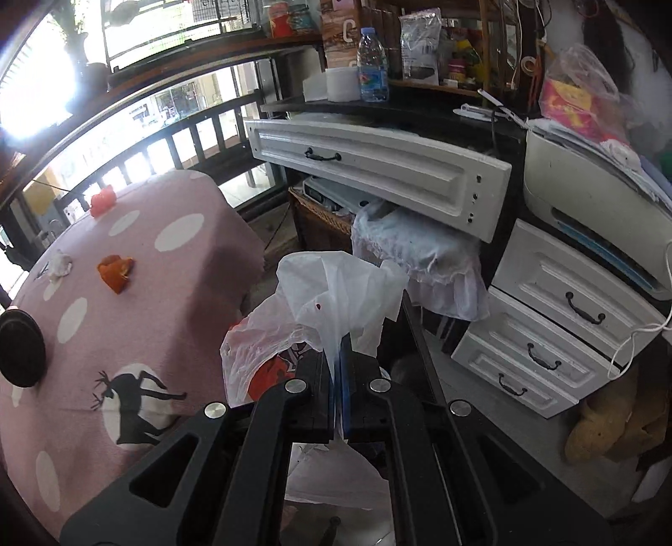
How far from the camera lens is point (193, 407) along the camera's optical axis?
0.471ft

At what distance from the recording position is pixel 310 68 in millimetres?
944

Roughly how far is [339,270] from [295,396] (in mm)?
76

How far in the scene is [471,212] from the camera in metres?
0.374

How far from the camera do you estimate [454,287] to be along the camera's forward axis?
1.721ft

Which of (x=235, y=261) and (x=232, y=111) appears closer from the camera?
(x=235, y=261)

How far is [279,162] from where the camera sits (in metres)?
0.697

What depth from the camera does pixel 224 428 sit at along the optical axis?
59 millimetres

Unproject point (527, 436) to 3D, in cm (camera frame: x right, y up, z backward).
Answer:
(60.7, -52.4, -52.9)

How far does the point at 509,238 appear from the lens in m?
0.401

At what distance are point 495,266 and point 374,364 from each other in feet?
1.593

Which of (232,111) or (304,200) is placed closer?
(304,200)

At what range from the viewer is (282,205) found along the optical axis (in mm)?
1478

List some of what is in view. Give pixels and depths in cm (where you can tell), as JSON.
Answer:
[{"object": "thin white plastic bag", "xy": [336, 290], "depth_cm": 12.7}, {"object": "printer", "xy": [588, 202]}, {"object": "wicker basket", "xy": [324, 223], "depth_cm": 89.3}]

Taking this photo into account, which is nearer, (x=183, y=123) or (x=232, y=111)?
(x=183, y=123)

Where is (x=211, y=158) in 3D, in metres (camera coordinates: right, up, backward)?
(-0.694, 0.627, -1.202)

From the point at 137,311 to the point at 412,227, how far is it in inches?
22.09

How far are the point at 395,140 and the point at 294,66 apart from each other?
1053mm
